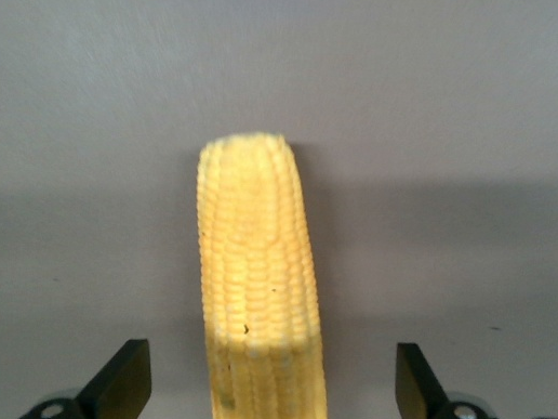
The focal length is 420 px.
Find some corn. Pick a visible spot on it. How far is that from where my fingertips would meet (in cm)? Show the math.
Where the fingertips would meet: at (276, 352), depth ~ 16.4 cm
Corn: at (256, 265), depth ~ 15.4 cm
Ahead = object depth - fingertip depth = 15.4 - 16.4 = -1.0 cm
Right of the fingertips ~ -0.7 cm
Down from the fingertips ~ -3.5 cm
Distance = sqrt(ahead**2 + right**2 + down**2) = sqrt((-1.0)**2 + (-0.7)**2 + (-3.5)**2) = 3.7 cm
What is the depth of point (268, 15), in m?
0.182
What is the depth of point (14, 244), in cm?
19.9
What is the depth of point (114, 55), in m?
0.185
